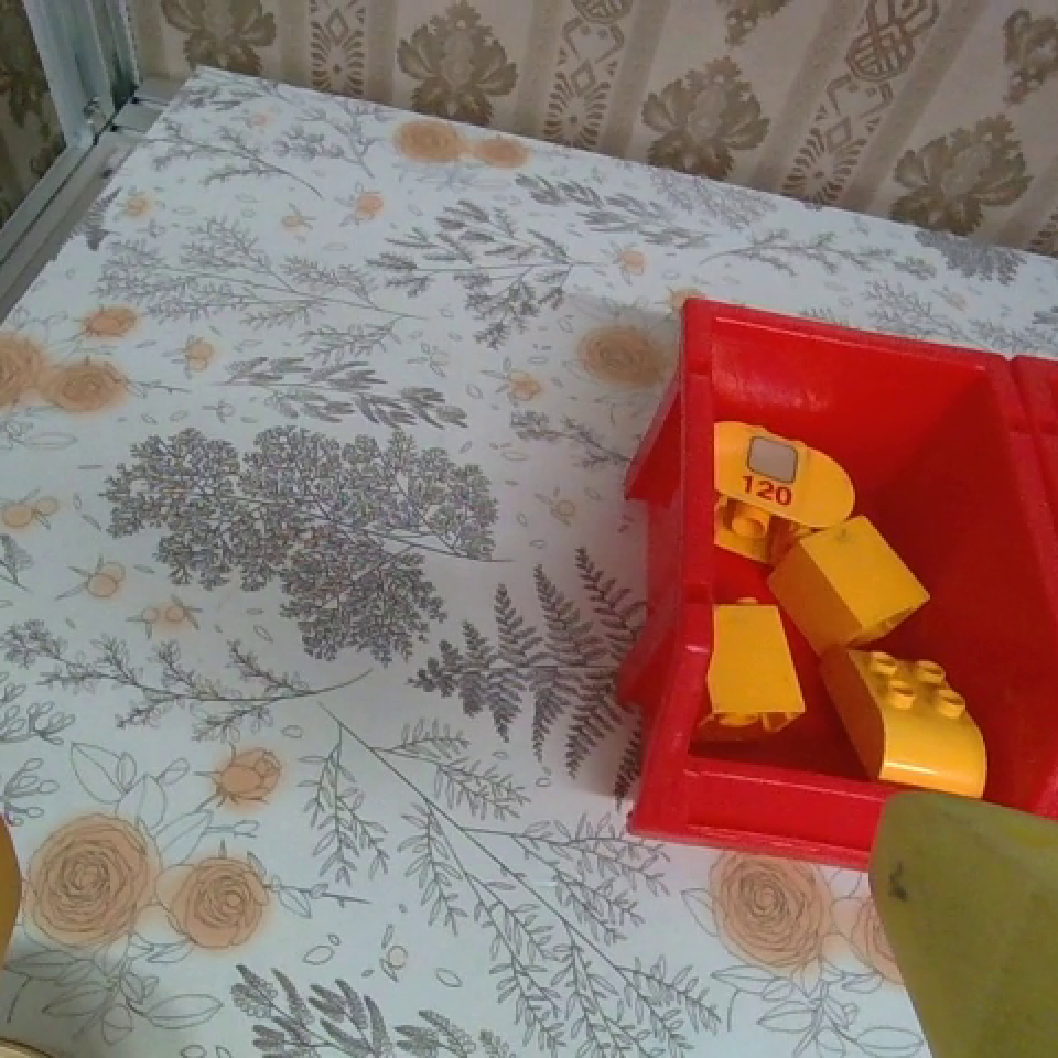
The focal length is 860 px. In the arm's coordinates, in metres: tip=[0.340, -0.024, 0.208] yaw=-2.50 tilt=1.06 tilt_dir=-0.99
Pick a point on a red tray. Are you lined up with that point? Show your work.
Red tray: at (926, 424)
Where the gripper would land if it went straight down: (373, 1020)
Offset right in the image ≈ 0.205 m
Offset up in the image ≈ 0.194 m
Image right, in the arm's axes = (cos(yaw), sin(yaw)) = (cos(-2.50), sin(-2.50)) = (-0.801, -0.598)
Image up, in the arm's axes = (-sin(yaw), cos(yaw)) = (0.598, -0.801)
Move = offset right × image right + offset up × image up = 0.205 × (-0.801, -0.598) + 0.194 × (0.598, -0.801) = (-0.048, -0.278) m
New position = tip + move = (0.340, -0.024) + (-0.048, -0.278) = (0.292, -0.302) m
Length of the move = √((-0.048)² + (-0.278)²) = 0.282 m
Lined up (within 0.02 m)? 0.282 ≥ 0.02, so no
